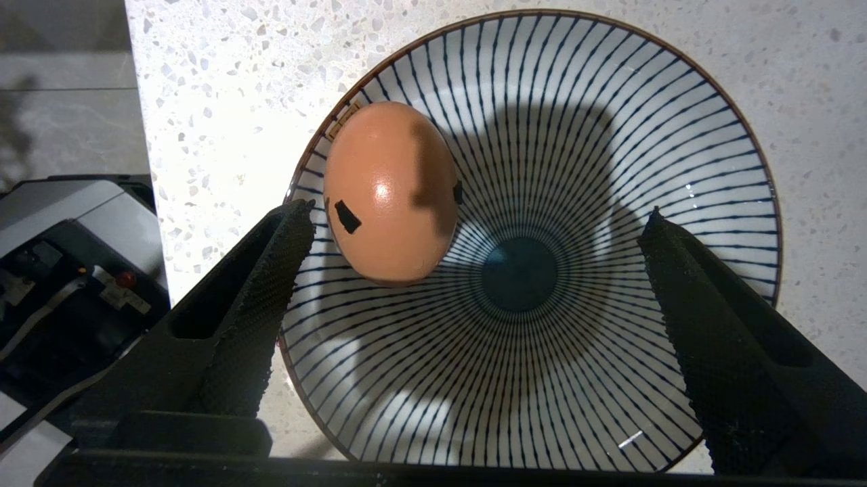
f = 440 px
Question: Would the smooth egg near 389,192 go between two walls 2 centimetres apart?
Answer: no

Question: What distance is the blue-striped ceramic dish near 609,135 from the camera at?
Answer: 15.6 centimetres

Question: Please report the distance between the lens and the smooth egg near 389,192.
Answer: 12.1 centimetres

Question: How distant is the smooth egg near 389,192 from the blue-striped ceramic dish near 609,135?
Answer: 8.6 centimetres

